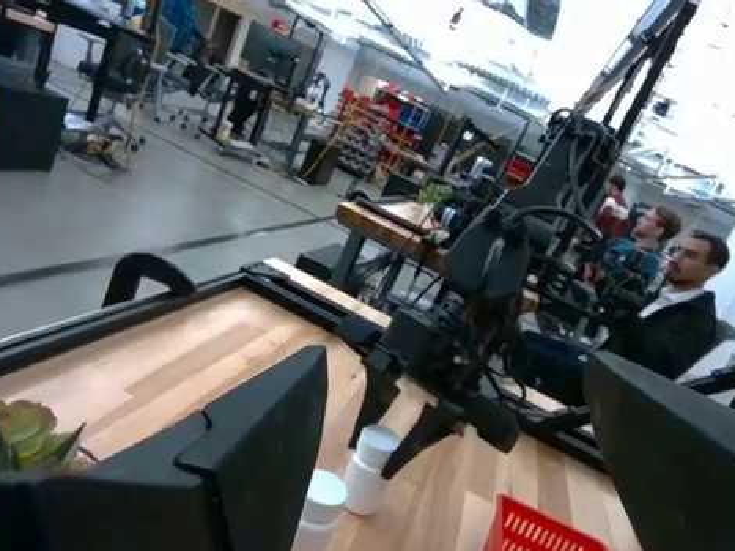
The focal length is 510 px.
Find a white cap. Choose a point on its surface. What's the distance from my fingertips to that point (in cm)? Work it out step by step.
Where the fingertips would meet: at (464, 377), depth ≈ 11.0 cm
White cap: at (328, 490), depth ≈ 36.0 cm
Forward = object depth - fingertip depth = 36.0 - 11.0 = 25.0 cm
Right of the fingertips ≈ -7.3 cm
Down from the fingertips ≈ 12.4 cm
Distance = √(forward² + right² + down²) = √(25.0² + (-7.3)² + 12.4²) = 28.8 cm
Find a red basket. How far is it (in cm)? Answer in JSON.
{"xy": [531, 540], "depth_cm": 45.6}
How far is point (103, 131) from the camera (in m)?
3.711
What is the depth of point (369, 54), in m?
4.939
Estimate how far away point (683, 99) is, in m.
4.217
